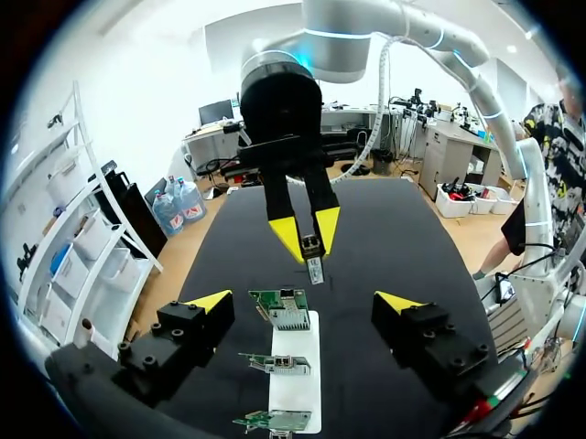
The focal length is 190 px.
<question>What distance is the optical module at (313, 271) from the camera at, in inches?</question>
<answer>Roughly 6.4 inches</answer>
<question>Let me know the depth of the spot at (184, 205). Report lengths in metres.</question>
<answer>Roughly 1.718 metres</answer>
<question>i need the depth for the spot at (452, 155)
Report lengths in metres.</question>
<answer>Roughly 1.343 metres</answer>
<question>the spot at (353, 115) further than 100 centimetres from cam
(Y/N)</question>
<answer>Y</answer>
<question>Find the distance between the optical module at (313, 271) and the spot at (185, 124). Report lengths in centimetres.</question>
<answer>Roughly 310.0 centimetres</answer>
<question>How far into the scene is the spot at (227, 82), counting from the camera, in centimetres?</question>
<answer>Roughly 228.8 centimetres</answer>
